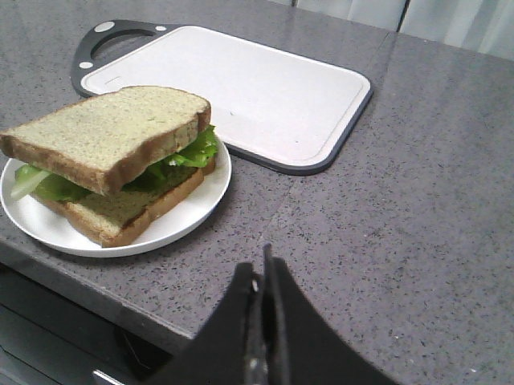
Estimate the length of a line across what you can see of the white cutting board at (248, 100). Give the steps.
True span: about 30.3 cm
Opposite edges: (112, 61), (349, 130)
Span in pixels = sqrt((349 - 112)^2 + (130 - 61)^2) = 247 px
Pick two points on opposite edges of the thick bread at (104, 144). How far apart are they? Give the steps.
True span: about 13.5 cm
Opposite edges: (41, 168), (210, 105)
Span in pixels = sqrt((210 - 41)^2 + (168 - 105)^2) = 180 px
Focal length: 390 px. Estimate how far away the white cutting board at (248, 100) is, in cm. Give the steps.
Distance = focal length * true span / span in pixels = 390 * 30.3 / 247 = 47.8 cm
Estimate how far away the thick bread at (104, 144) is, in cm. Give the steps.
Distance = focal length * true span / span in pixels = 390 * 13.5 / 180 = 29.2 cm
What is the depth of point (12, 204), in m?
0.305
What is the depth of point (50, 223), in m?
0.304
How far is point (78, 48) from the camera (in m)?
0.509
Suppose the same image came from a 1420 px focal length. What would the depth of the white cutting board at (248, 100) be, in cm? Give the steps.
Distance = focal length * true span / span in pixels = 1420 * 30.3 / 247 = 174.2 cm
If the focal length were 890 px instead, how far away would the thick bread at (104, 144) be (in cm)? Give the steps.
Distance = focal length * true span / span in pixels = 890 * 13.5 / 180 = 66.8 cm
